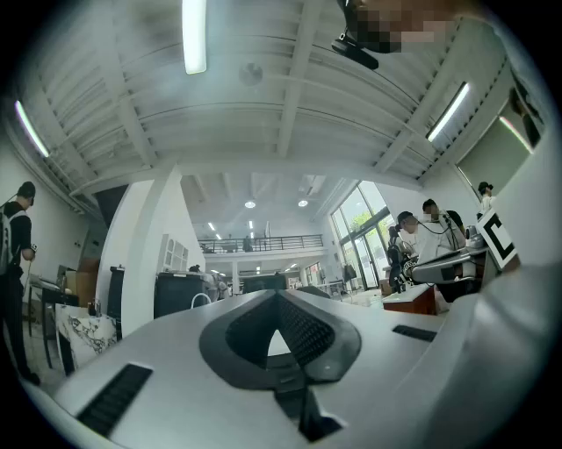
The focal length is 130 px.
**Question:** Has the surface at 356,191 got more than 12 m of space between it and the camera? Answer yes or no.
**Answer:** No.

**Question:** Which is closer to the camera if you compare the surface at 343,184 and the surface at 169,265?
**Answer:** The surface at 169,265.

**Question:** the depth at the surface at 363,190?
**Answer:** 5.09 m.

**Question:** Not the pixel distance, the real one: how far is the surface at 356,191 from the surface at 159,204?
**Answer:** 6.65 m.

**Question:** Could you estimate how far the surface at 188,295 is from the camera?
**Answer:** 1.10 m.

**Question:** distance from camera to the surface at 159,204?
**Answer:** 1.12 m.

**Question:** Give me the depth of the surface at 342,129.
**Answer:** 1.52 m.

**Question:** what is distance between the surface at 363,190 and the surface at 343,184
**Answer:** 0.94 m.

